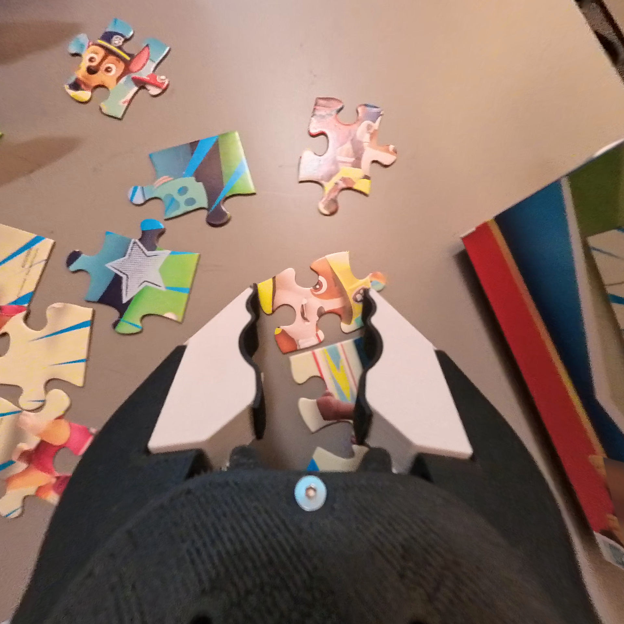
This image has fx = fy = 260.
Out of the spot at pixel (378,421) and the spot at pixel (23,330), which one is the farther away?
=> the spot at pixel (23,330)
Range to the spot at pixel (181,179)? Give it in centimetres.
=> 16.2 centimeters
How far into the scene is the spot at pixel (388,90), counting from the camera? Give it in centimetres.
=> 16.9 centimeters
